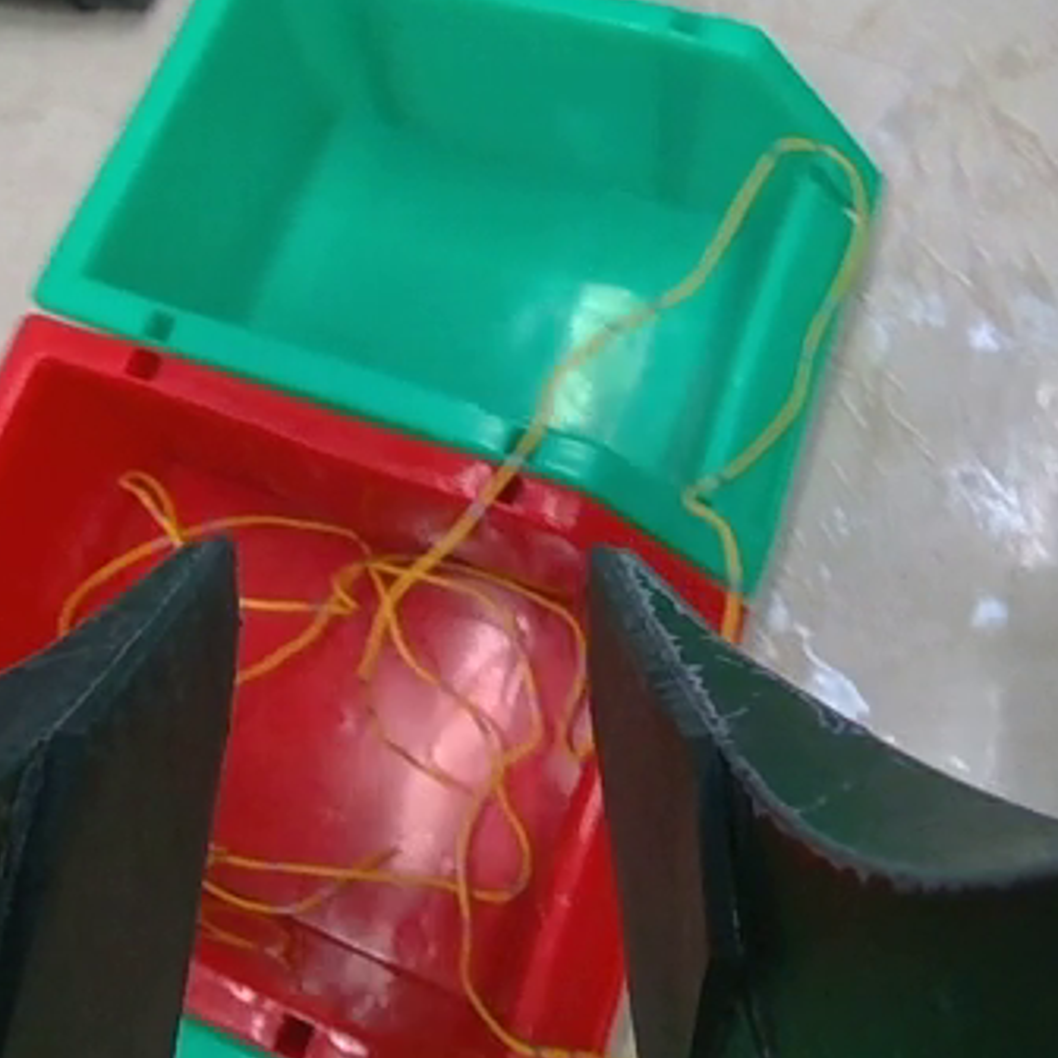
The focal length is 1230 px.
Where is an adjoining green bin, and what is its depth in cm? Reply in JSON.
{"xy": [401, 174], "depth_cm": 37.4}
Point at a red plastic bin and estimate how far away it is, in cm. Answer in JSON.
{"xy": [7, 571], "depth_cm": 29.2}
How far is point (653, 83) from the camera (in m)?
0.308
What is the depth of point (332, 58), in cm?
34.8
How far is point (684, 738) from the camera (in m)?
0.088
